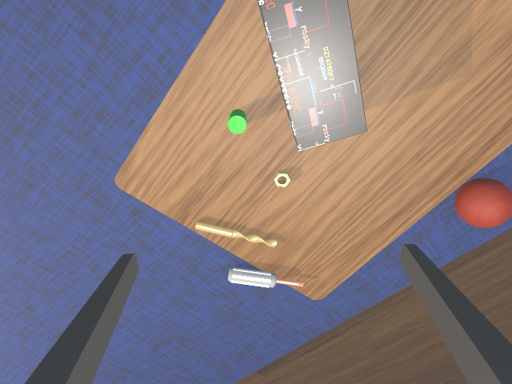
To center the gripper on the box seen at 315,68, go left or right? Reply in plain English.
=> Going by the photo, right.
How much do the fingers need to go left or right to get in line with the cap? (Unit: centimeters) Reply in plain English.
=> From here, 2.4 cm to the left.
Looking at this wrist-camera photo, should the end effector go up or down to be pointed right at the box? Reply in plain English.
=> Should be up.
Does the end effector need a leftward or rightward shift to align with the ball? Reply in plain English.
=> Going by the photo, right.
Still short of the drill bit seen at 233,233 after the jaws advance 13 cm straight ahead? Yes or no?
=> yes
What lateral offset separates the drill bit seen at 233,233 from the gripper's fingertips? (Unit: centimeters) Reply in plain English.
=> 3.6 cm to the left to line up with the drill bit seen at 233,233.
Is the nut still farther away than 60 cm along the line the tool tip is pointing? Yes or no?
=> no
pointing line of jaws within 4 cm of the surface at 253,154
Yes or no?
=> no
